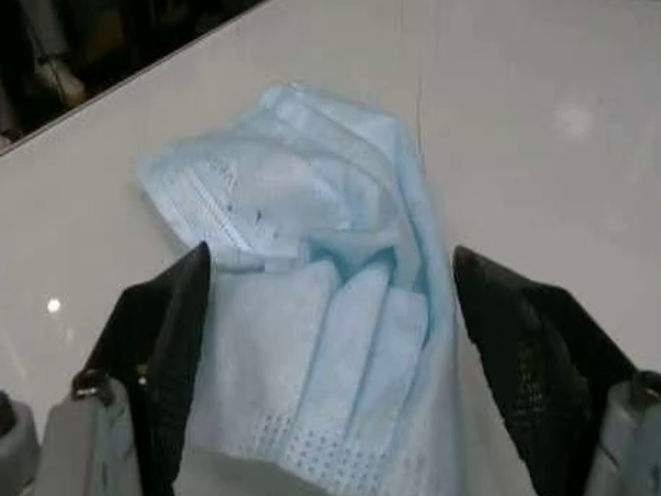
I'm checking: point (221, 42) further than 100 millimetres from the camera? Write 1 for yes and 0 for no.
1
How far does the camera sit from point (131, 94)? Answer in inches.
8.7
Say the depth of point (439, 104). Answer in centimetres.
21.3
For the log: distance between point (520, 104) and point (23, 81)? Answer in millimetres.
1918
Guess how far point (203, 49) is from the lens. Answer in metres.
0.252
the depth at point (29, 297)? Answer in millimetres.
140
